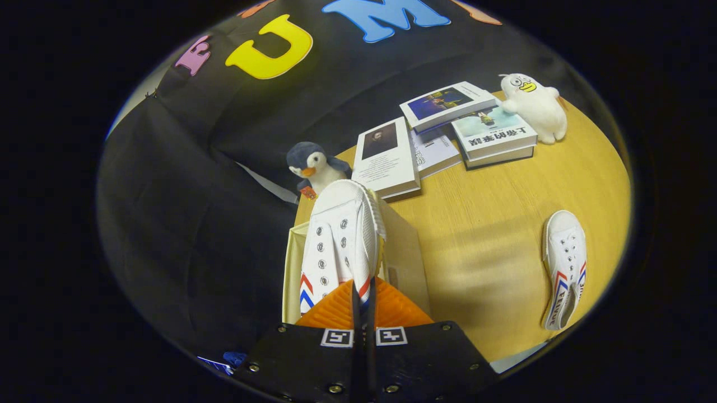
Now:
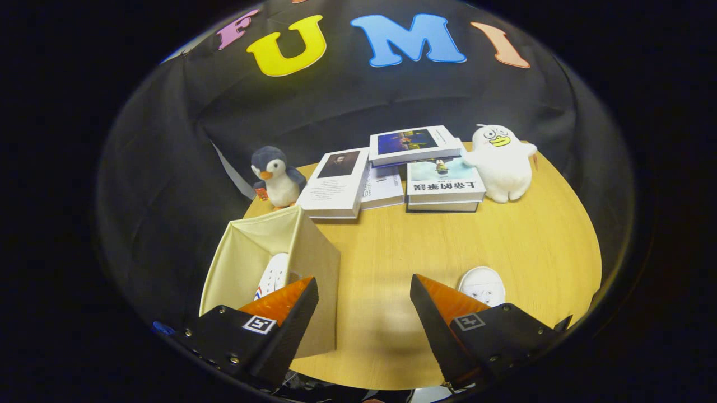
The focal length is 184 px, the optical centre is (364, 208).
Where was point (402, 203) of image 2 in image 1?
[459, 162]
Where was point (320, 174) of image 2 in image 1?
[364, 156]
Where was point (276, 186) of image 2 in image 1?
[322, 180]
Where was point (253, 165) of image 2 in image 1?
[291, 166]
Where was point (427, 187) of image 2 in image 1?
[482, 140]
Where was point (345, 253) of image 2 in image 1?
[420, 228]
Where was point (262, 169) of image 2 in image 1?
[303, 167]
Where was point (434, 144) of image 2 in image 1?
[469, 99]
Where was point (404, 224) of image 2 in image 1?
[469, 183]
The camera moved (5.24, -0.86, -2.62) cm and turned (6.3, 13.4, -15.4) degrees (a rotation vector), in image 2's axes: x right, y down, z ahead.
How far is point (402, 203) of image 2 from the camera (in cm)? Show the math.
In image 1: (459, 162)
Lens distortion: too large to triangulate
Estimated depth ≈ 44.6 cm
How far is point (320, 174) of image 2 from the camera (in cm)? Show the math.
In image 1: (364, 156)
Lens distortion: too large to triangulate
Estimated depth ≈ 52.3 cm
